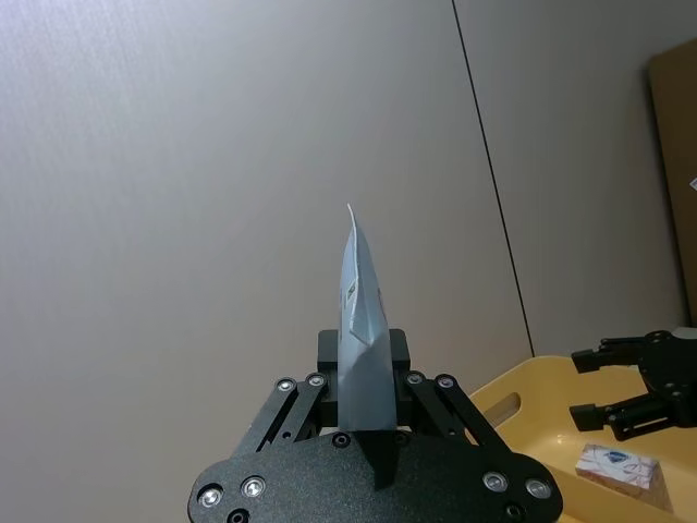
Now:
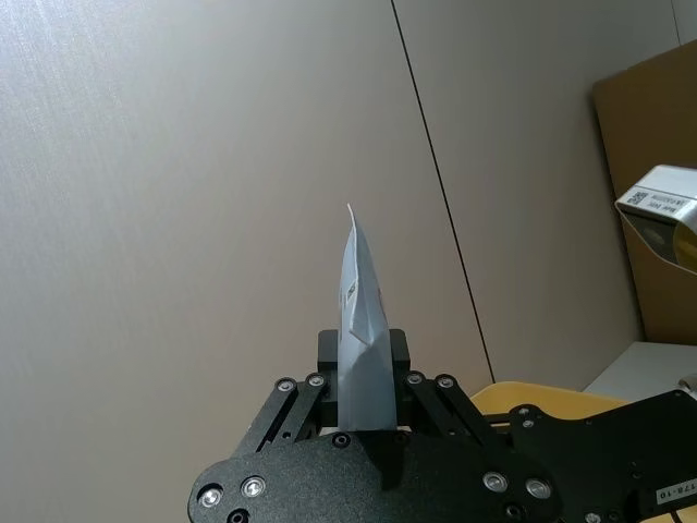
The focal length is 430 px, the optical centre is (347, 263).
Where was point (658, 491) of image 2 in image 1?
out of view
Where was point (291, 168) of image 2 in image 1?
[344, 136]
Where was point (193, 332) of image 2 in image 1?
[251, 290]
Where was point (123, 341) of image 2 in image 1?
[189, 294]
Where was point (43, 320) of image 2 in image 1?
[120, 270]
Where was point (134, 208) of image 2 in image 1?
[200, 170]
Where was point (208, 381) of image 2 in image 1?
[264, 336]
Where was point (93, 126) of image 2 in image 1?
[164, 91]
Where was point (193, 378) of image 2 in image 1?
[250, 332]
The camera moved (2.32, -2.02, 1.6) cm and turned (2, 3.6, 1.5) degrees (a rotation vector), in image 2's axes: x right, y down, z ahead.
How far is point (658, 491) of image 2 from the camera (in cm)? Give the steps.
In image 1: out of view, so can't triangulate
Depth ≈ 19.1 cm
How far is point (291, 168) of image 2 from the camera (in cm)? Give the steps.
In image 1: (344, 136)
Lens distortion: small
Without the rotation = (344, 136) rotated by (-2, -3.6, -1.5) degrees = (314, 152)
Parallax in x = 314 - 291 = 23 px
Pixels from centre = 314 - 347 = -33 px
Depth = (focal length * move right - pixels from centre * move ahead) / parallax = (430 * 2.32 - (-33) * 1.6) / 23 = (997.6 - (-52.8)) / 23 = 1050.4 / 23 = 45.7 cm
